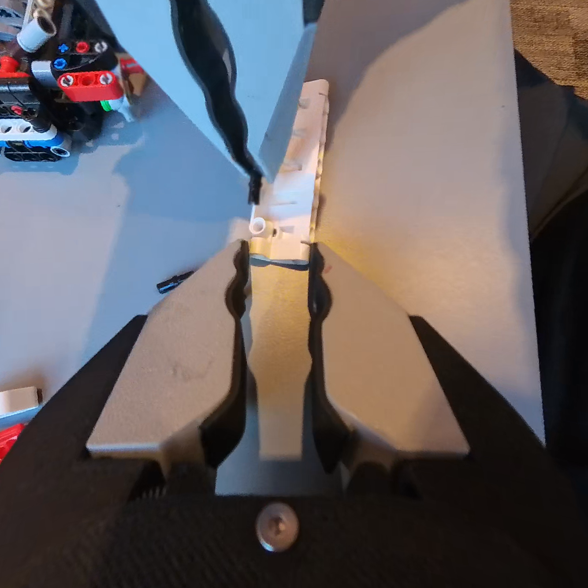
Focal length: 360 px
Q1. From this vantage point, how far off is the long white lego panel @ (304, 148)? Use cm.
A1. That's 15.8 centimeters.

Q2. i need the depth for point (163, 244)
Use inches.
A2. Roughly 6.1 inches from the viewpoint.

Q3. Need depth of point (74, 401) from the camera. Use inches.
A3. Roughly 2.8 inches from the viewpoint.

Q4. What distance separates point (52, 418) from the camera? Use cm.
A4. The camera is 6.8 centimeters from point (52, 418).

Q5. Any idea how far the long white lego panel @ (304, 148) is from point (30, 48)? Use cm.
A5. Looks like 11.9 centimeters.

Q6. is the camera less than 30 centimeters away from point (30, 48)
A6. yes

